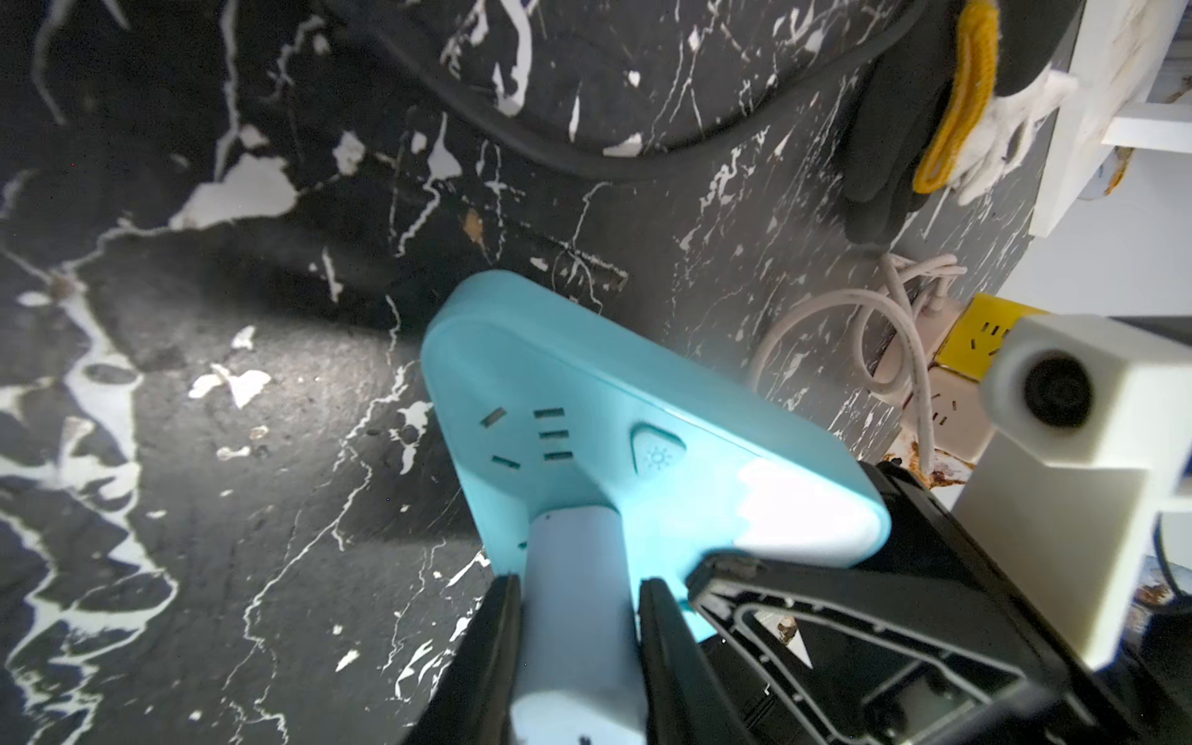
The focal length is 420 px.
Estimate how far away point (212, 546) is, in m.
0.114
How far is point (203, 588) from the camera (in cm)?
11.8
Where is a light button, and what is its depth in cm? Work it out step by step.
Pixel: (657, 452)
Opposite edges: (633, 457), (674, 436)
Size in pixels = sqrt((674 - 633)^2 + (457 - 436)^2) = 46 px
True size: about 1.1 cm
Distance from the camera = focal length * true size / size in pixels = 420 * 1.1 / 46 = 10.0 cm
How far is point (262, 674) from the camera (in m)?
0.144
